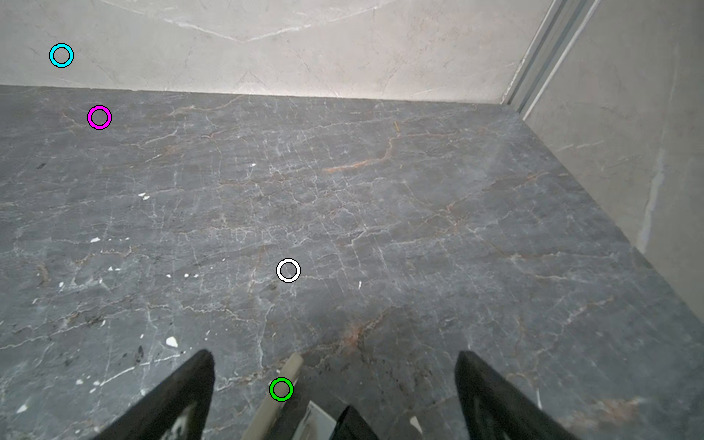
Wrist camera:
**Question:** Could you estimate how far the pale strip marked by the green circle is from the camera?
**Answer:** ~12.1 centimetres

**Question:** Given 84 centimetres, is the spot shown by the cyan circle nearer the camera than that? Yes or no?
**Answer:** yes

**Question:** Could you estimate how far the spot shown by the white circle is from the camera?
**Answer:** ~20.2 centimetres

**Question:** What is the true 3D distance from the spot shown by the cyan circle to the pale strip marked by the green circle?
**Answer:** ~55.5 centimetres

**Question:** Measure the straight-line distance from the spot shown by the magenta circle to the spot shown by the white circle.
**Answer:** ~34.9 centimetres

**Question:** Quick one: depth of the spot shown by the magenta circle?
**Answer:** ~33.0 centimetres

